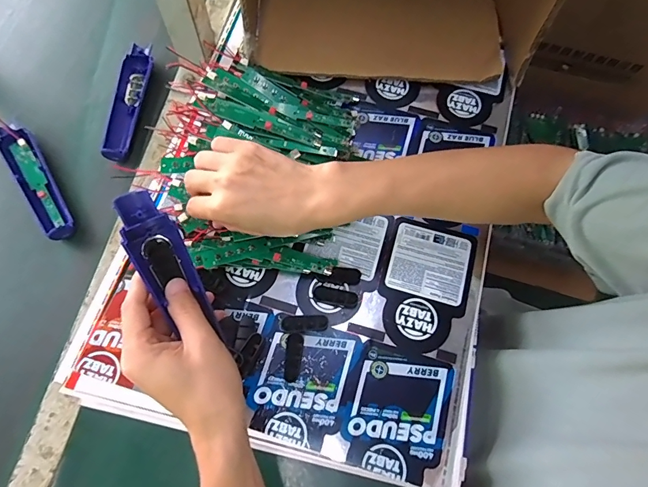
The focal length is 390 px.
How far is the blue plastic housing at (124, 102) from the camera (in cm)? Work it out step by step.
Edges: (142, 47), (111, 160)
Physical size ≈ 14.9 cm
Size in pixels = sqrt((142 - 111)^2 + (160 - 47)^2) = 117 px
Distance from the camera = focal length * physical size / size in pixels = 390 * 14.9 / 117 = 49.7 cm
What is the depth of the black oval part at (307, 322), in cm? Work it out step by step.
Edges: (280, 324), (328, 323)
Physical size ≈ 4.9 cm
Size in pixels = sqrt((328 - 280)^2 + (324 - 323)^2) = 48 px
Distance from the camera = focal length * physical size / size in pixels = 390 * 4.9 / 48 = 39.8 cm
